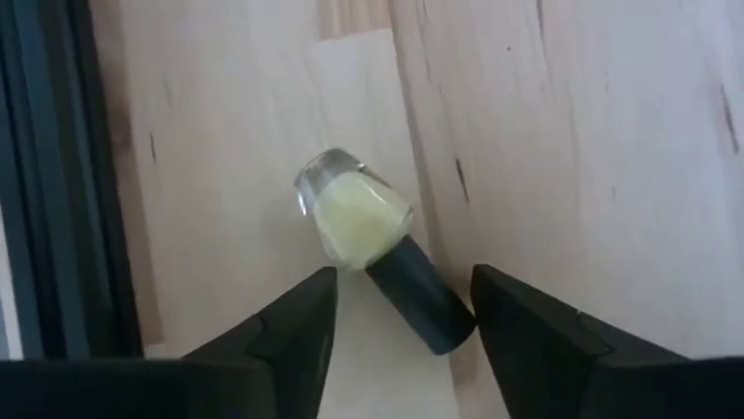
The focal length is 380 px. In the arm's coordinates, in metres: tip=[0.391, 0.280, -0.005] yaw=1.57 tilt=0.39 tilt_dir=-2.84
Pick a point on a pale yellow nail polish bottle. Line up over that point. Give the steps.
Pale yellow nail polish bottle: pixel (353, 215)
Going straight down, the gripper lands at: (409, 278)
Gap right in the picture ≈ -0.013 m
Gap up in the picture ≈ 0.018 m
Picture right, in the arm's axes = (cos(yaw), sin(yaw)) = (cos(1.57), sin(1.57)) = (0.001, 1.000)
Picture up, in the arm's axes = (-sin(yaw), cos(yaw)) = (-1.000, 0.001)
Move = gap right × picture right + gap up × picture up = -0.013 × (0.001, 1.000) + 0.018 × (-1.000, 0.001) = (-0.018, -0.013) m
Target = tip + move = (0.391, 0.280) + (-0.018, -0.013) = (0.373, 0.267) m
Length of the move = √((-0.018)² + (-0.013)²) = 0.022 m
Lined up before moving (within 0.02 m)? 0.022 ≥ 0.02, so no
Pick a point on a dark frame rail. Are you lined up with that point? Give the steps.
Dark frame rail: pixel (47, 175)
Going straight down, the gripper lands at: (409, 278)
Gap right in the picture ≈ -0.103 m
Gap up in the picture ≈ 0.030 m
Picture right, in the arm's axes = (cos(yaw), sin(yaw)) = (cos(1.57), sin(1.57)) = (0.001, 1.000)
Picture up, in the arm's axes = (-sin(yaw), cos(yaw)) = (-1.000, 0.001)
Move = gap right × picture right + gap up × picture up = -0.103 × (0.001, 1.000) + 0.030 × (-1.000, 0.001) = (-0.030, -0.103) m
Target = tip + move = (0.391, 0.280) + (-0.030, -0.103) = (0.361, 0.177) m
Length of the move = √((-0.030)² + (-0.103)²) = 0.107 m
Lined up (within 0.02 m)? 0.107 ≥ 0.02, so no
